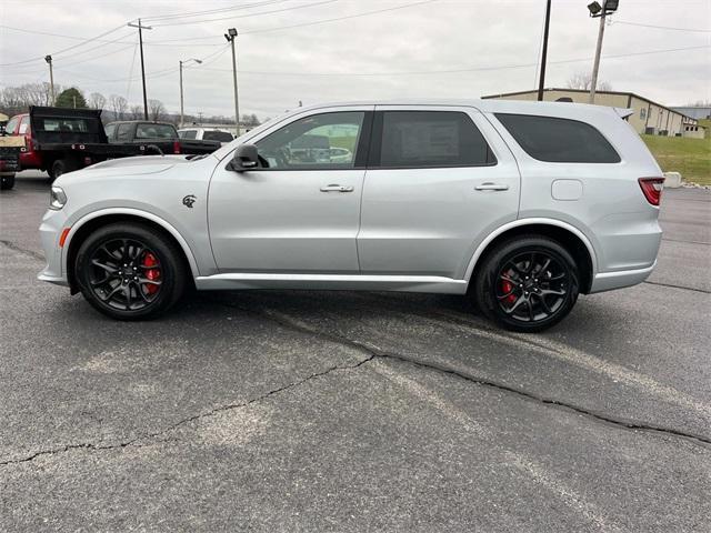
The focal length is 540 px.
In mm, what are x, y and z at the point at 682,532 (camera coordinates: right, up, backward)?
(1356, -1103, -2221)

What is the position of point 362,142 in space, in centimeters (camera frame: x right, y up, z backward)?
(6, 97, -421)

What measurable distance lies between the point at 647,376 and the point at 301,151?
3001 mm

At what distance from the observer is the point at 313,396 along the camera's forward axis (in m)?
3.29

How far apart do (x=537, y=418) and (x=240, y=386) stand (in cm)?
181

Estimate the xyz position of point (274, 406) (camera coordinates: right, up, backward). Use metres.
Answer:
(-0.48, -0.83, -3.16)

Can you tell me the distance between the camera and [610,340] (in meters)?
4.34

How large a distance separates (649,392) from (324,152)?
9.35 ft

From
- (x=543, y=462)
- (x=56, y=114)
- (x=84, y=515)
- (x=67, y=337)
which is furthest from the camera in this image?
(x=56, y=114)

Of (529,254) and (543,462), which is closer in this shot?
(543,462)

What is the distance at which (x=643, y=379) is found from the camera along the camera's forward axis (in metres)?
3.65

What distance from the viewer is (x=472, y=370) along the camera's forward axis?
369 centimetres

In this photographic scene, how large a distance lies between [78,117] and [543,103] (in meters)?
13.2

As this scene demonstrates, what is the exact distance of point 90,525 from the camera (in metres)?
2.19

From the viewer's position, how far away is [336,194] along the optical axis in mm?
4105

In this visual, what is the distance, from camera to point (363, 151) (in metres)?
4.20

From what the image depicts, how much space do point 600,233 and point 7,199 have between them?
42.1ft

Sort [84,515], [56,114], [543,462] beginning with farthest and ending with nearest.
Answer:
1. [56,114]
2. [543,462]
3. [84,515]

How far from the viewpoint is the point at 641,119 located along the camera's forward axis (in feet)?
246

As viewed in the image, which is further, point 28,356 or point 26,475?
point 28,356

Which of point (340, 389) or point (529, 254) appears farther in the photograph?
point (529, 254)

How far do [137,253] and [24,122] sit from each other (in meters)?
12.2

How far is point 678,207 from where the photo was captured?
14.4m
